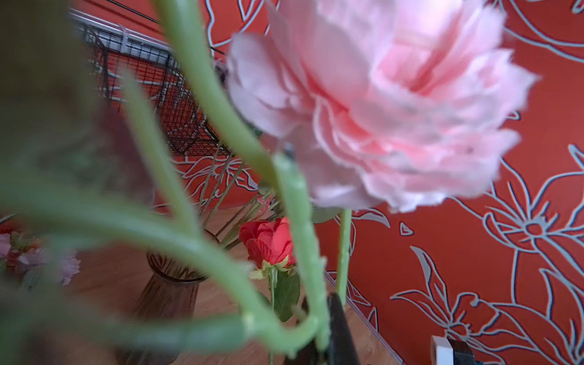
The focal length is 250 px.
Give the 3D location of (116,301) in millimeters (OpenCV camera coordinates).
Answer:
(-310, 198, 495)

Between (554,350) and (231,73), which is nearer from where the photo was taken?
(231,73)

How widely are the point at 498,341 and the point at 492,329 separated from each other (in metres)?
0.025

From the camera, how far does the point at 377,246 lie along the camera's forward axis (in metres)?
0.743

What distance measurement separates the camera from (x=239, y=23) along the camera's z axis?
1.652 feet

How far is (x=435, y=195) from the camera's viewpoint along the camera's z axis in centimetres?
6.6

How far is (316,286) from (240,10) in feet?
1.806

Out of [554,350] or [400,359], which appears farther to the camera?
[400,359]

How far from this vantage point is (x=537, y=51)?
0.462 m

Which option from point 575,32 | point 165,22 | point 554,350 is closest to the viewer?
point 165,22

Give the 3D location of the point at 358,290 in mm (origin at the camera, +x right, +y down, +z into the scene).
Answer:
(222, 325, 798)

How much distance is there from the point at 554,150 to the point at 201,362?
0.802 meters

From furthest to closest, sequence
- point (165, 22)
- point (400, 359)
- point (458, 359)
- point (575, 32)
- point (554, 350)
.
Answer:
point (400, 359)
point (554, 350)
point (575, 32)
point (458, 359)
point (165, 22)

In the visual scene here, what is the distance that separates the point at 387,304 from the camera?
0.736 metres

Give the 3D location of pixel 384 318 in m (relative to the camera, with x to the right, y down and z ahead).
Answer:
(0.287, 0.384, 0.746)

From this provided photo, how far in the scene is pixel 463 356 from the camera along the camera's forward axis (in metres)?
0.303

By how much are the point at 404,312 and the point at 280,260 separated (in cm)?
59.6

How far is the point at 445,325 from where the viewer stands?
2.082 ft

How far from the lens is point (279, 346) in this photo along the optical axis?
72mm

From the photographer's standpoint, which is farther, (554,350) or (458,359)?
(554,350)

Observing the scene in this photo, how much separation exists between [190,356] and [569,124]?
2.792 feet

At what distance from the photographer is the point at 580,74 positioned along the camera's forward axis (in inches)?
16.65

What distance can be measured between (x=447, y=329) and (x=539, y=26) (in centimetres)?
71.5
